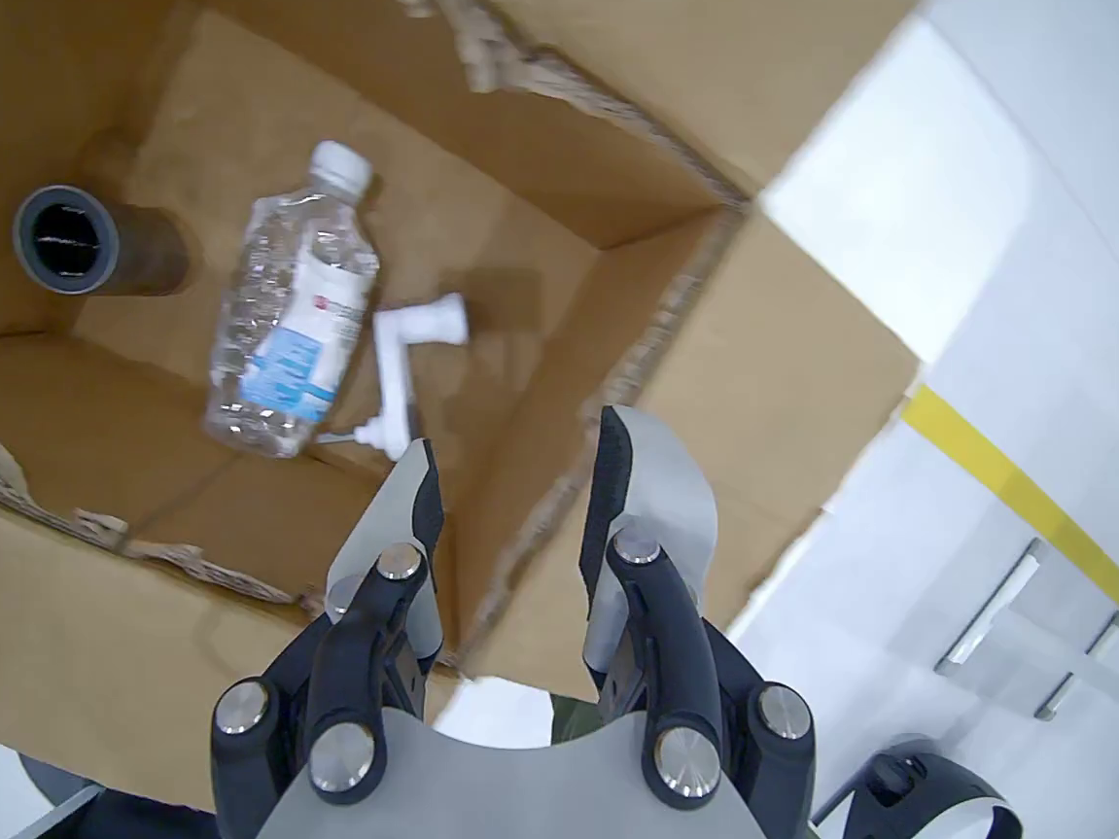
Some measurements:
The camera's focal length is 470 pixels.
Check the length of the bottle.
The longest visible dimension of the bottle is 18.0 cm.
